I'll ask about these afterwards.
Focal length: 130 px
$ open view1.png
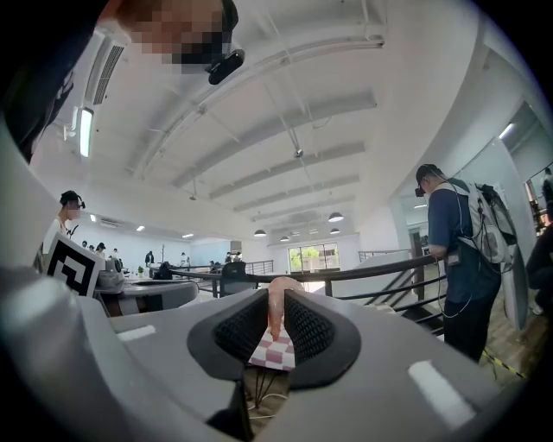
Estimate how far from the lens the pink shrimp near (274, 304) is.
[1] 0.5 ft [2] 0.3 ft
2

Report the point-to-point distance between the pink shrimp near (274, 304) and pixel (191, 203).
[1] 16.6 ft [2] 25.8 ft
1

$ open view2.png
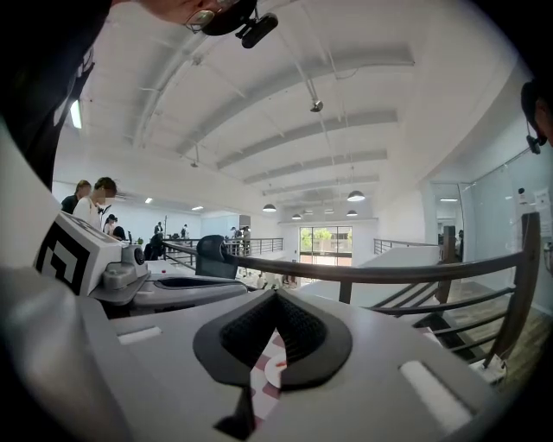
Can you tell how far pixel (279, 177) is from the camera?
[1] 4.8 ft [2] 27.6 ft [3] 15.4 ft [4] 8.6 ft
3

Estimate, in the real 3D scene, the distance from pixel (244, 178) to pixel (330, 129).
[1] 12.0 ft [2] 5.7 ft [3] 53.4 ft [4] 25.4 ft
1

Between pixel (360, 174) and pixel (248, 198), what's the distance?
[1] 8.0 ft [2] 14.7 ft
2

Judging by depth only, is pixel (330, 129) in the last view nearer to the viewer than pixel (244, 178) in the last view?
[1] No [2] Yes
2

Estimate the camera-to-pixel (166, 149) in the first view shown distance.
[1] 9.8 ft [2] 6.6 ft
2

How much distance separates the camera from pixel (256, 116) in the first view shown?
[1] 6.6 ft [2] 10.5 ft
1

